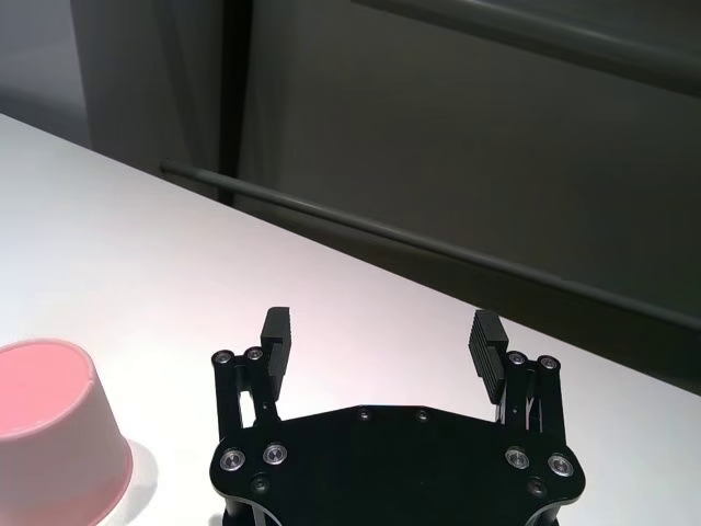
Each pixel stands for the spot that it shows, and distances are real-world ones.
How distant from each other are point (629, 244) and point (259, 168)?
79.1 cm

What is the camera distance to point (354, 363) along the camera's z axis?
34.3 cm

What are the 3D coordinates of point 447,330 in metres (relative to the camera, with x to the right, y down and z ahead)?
(0.087, 0.057, 0.396)

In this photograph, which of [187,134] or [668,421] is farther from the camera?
[187,134]

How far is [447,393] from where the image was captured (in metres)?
0.34

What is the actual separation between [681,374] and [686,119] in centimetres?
59.5

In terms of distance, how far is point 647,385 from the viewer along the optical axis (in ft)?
1.29

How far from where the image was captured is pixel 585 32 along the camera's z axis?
512 mm

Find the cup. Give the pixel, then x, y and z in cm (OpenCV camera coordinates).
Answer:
[54, 427], at (-12.4, 6.6, 17.7)

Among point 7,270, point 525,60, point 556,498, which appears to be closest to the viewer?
point 556,498

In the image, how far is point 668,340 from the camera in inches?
37.00

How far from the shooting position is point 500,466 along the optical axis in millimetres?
103

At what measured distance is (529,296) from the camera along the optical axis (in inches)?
37.25

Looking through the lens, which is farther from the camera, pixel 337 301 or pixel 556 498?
pixel 337 301

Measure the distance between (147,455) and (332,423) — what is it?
0.638ft

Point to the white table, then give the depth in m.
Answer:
(164, 242), 0.411 m

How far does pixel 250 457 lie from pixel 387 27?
2.600 feet

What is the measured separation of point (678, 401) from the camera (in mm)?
385

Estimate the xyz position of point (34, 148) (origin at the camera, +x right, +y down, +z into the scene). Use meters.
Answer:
(-0.368, -0.138, 0.494)
